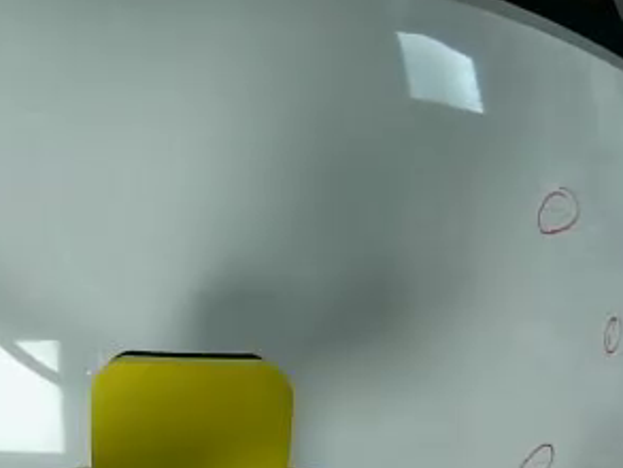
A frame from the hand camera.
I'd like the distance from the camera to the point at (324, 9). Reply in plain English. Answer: 228 mm or so.
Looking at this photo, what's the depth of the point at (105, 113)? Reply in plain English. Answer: That's 183 mm.
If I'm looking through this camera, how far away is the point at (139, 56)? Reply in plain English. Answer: 192 mm or so.
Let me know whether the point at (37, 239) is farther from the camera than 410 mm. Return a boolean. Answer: false
